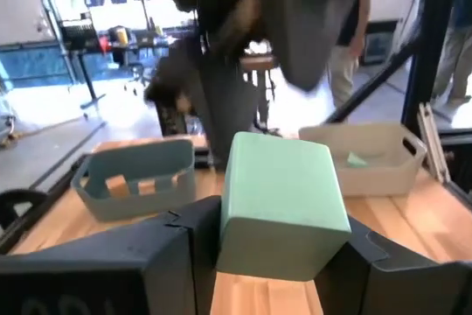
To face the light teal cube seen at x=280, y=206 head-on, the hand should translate 0.2 cm to the right and 2.0 cm up.
